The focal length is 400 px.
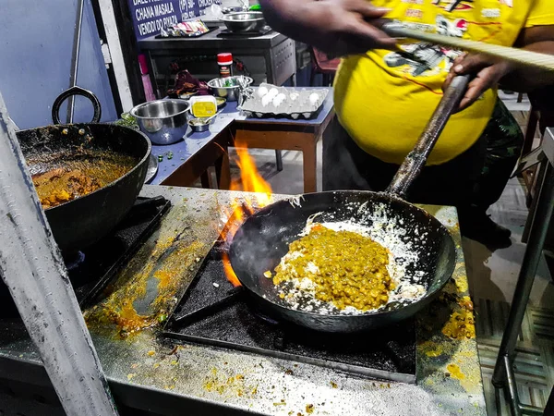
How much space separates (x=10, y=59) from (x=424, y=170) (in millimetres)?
2536

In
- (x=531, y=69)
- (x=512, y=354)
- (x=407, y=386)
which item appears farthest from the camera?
(x=512, y=354)

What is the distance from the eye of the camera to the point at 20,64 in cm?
254

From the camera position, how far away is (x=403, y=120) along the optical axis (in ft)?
4.80

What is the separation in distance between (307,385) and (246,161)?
2398 millimetres

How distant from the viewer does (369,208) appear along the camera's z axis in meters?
1.16

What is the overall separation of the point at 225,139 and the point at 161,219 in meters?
1.57

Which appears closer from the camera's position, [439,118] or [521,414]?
[439,118]

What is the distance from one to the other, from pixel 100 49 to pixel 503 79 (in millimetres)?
2970

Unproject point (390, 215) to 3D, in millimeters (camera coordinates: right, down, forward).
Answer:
(321, 22, 1127)

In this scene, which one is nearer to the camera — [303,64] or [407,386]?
[407,386]

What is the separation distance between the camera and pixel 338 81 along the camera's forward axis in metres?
1.62

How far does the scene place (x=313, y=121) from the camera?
2.65 m

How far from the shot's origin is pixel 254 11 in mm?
4203

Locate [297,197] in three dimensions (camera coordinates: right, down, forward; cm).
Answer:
(6, -3, 121)

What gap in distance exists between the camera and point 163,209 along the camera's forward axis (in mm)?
1304

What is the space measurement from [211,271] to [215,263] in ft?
0.10

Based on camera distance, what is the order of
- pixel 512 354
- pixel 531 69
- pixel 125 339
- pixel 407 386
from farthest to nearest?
pixel 512 354 > pixel 531 69 > pixel 125 339 > pixel 407 386

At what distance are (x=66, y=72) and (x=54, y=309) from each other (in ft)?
9.31

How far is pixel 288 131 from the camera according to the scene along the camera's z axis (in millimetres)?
2717

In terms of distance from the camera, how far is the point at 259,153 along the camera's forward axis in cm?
458

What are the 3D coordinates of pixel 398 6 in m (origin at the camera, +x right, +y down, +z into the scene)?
(0.42, -0.70, 1.38)

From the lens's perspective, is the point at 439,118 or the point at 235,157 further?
the point at 235,157
